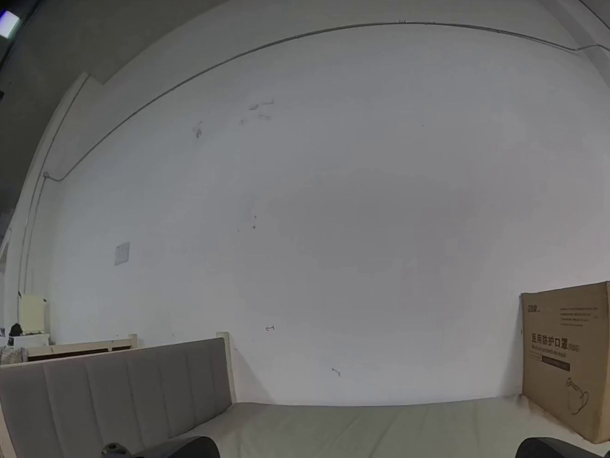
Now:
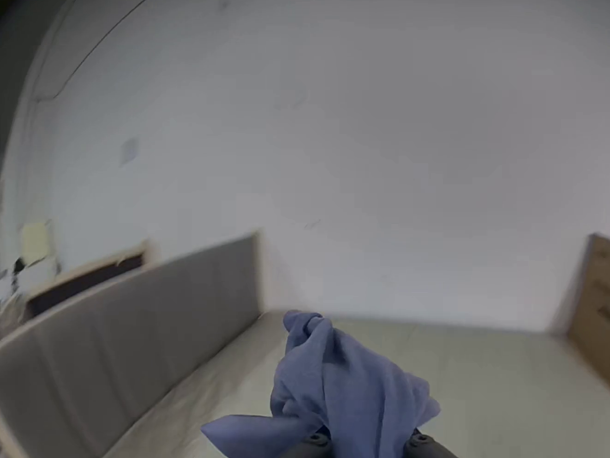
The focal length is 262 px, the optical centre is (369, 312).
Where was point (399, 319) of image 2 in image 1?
[353, 405]
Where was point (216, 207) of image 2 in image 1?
[195, 311]
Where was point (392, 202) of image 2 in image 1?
[335, 302]
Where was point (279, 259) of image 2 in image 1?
[246, 357]
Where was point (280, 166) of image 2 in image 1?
[245, 277]
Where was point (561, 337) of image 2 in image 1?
[514, 396]
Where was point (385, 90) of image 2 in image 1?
[323, 207]
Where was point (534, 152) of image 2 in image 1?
[452, 236]
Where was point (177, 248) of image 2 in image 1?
[162, 344]
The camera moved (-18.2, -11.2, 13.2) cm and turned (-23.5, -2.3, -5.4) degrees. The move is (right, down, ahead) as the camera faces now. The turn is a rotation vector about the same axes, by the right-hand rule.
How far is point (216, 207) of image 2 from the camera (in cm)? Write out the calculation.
Same point in image 1: (195, 311)
Lens distortion: too large to triangulate
Depth by eye ≈ 110.9 cm
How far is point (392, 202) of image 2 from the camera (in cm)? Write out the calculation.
Same point in image 1: (335, 302)
Lens distortion: too large to triangulate
Depth by eye ≈ 100.3 cm
